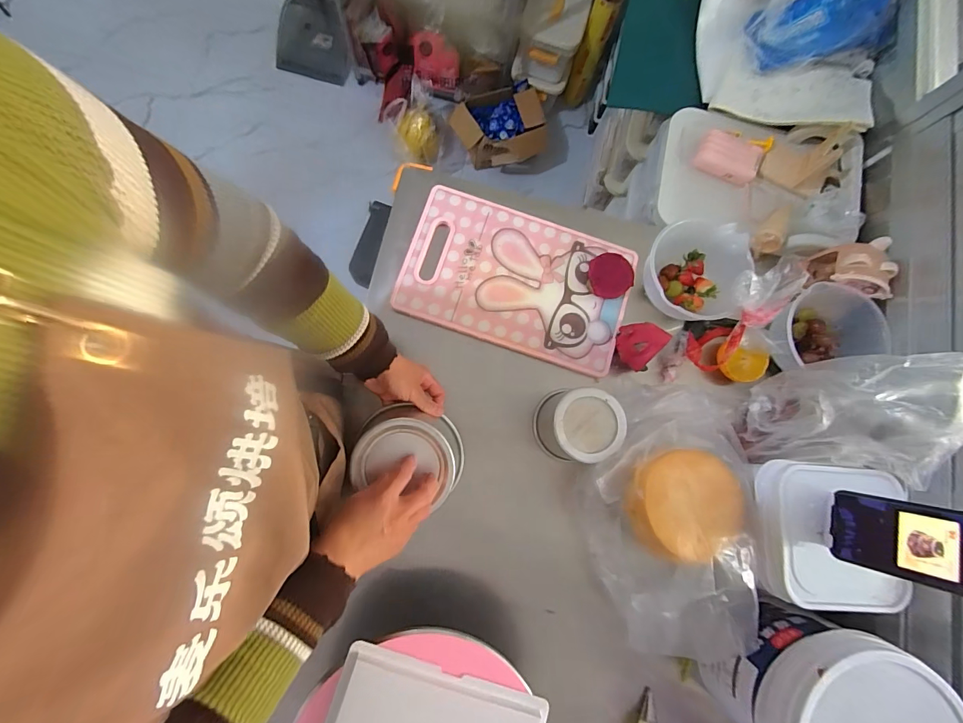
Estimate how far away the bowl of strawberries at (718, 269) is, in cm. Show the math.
Opposite edges: (643, 269), (753, 269)
True size ≈ 17.1 cm
Apparent size = 753 - 643 = 110 px
Focal length ≈ 410 px
Distance = focal length * true size / apparent size = 410 * 17.1 / 110 = 63.7 cm
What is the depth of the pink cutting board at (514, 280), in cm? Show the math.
Opposite edges: (409, 246), (623, 317)
True size ≈ 36.4 cm
Apparent size = sqrt((623 - 409)^2 + (317 - 246)^2) = 225 px
Distance = focal length * true size / apparent size = 410 * 36.4 / 225 = 66.3 cm
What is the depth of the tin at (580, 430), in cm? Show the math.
Opposite edges: (533, 426), (627, 426)
True size ≈ 13.8 cm
Apparent size = 627 - 533 = 94 px
Distance = focal length * true size / apparent size = 410 * 13.8 / 94 = 60.2 cm
